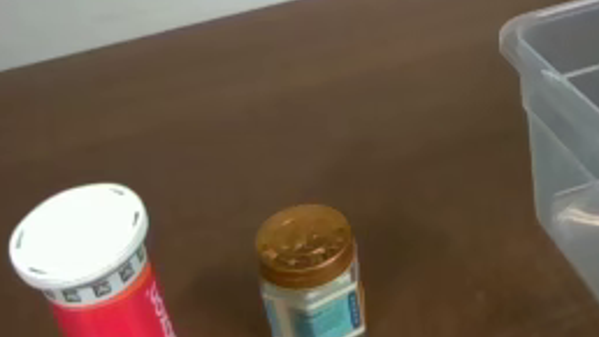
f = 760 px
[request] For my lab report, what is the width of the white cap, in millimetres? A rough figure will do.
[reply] approx. 32 mm
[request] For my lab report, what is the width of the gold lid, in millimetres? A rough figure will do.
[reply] approx. 39 mm
